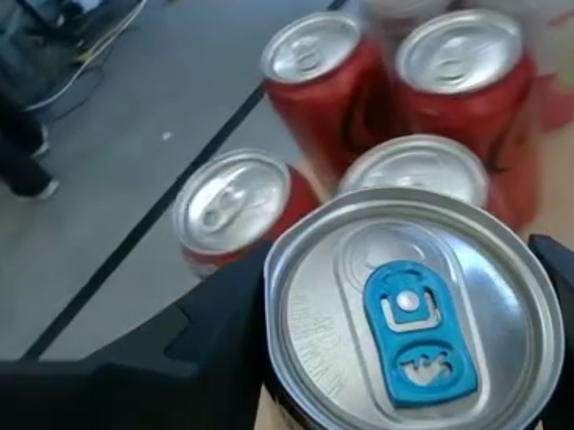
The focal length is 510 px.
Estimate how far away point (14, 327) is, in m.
1.80
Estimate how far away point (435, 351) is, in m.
0.08
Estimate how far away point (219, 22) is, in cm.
266.1
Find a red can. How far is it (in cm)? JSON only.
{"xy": [464, 64], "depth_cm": 21.8}
